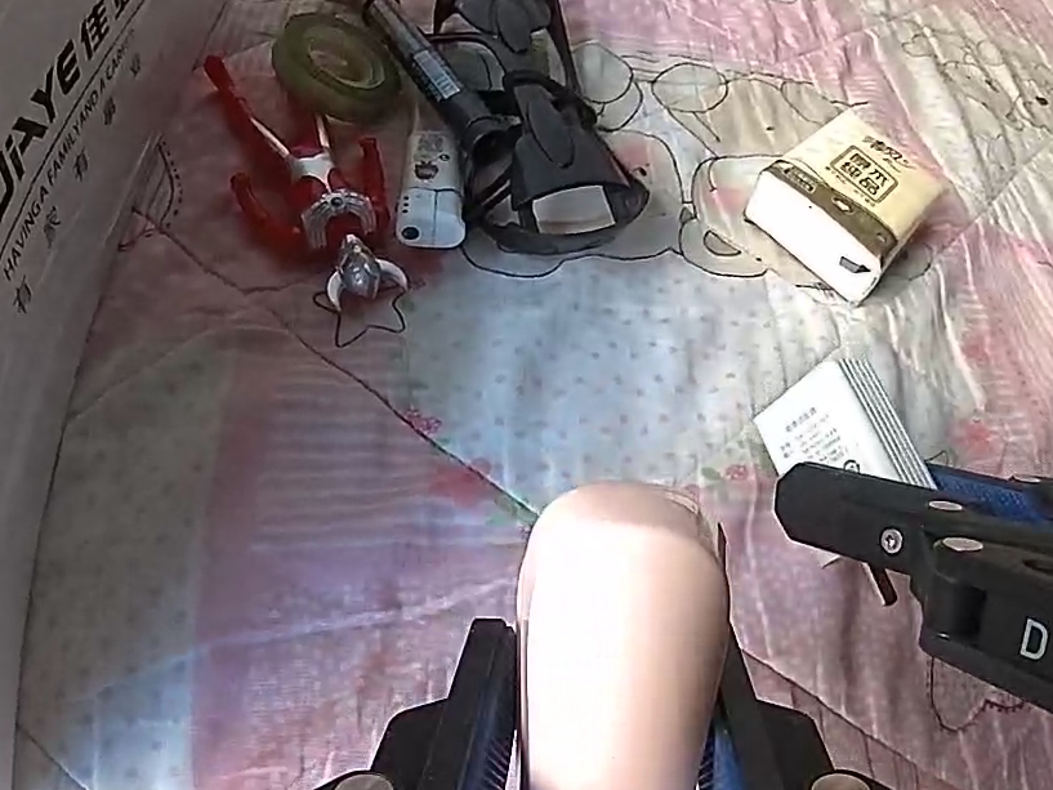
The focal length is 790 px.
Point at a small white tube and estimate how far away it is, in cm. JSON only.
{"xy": [433, 197], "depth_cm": 22.1}
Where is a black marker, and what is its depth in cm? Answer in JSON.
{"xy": [414, 62], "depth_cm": 24.5}
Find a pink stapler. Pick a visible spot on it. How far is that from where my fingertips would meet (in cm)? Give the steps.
Where the fingertips would meet: pixel (597, 644), depth ≈ 13.1 cm
Pink stapler: pixel (620, 674), depth ≈ 8.7 cm
Ahead = object depth - fingertip depth = 8.7 - 13.1 = -4.4 cm
Right of the fingertips ≈ 0.3 cm
Down from the fingertips ≈ -0.8 cm
Total distance = √(ahead² + right² + down²) = √((-4.4)² + 0.3² + (-0.8)²) = 4.5 cm
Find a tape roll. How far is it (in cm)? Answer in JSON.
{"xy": [337, 68], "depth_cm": 24.4}
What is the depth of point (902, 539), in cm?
15.1
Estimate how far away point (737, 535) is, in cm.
21.6
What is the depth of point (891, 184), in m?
0.274
